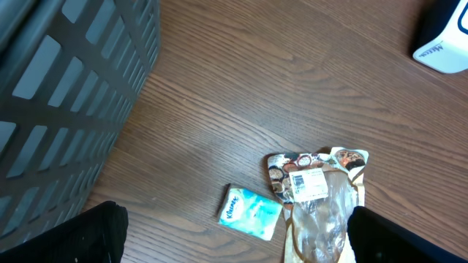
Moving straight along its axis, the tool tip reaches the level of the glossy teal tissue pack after 6.3 inches.
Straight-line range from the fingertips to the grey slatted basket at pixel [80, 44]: 4.6 inches.
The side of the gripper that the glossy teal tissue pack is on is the right.
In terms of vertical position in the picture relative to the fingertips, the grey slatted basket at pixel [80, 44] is further up.
